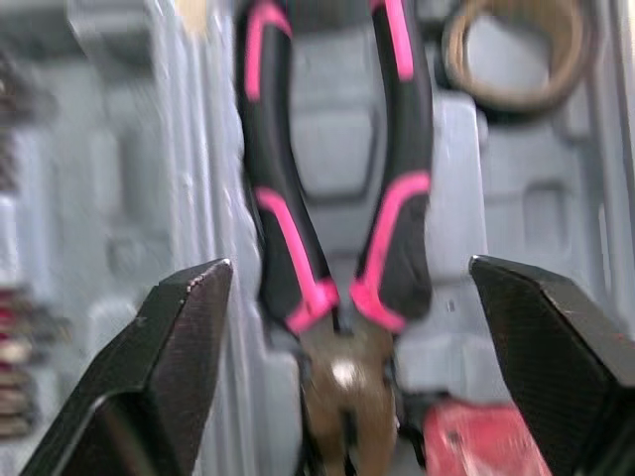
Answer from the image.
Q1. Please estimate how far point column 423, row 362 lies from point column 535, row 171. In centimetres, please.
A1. 6.7

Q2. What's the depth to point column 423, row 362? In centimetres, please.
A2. 11.5

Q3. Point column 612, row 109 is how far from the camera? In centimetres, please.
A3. 11.1

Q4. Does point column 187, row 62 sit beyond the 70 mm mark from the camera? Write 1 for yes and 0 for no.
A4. 1

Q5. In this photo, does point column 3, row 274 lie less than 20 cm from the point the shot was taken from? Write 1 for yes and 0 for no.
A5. 1

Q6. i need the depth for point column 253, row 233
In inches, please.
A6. 4.6

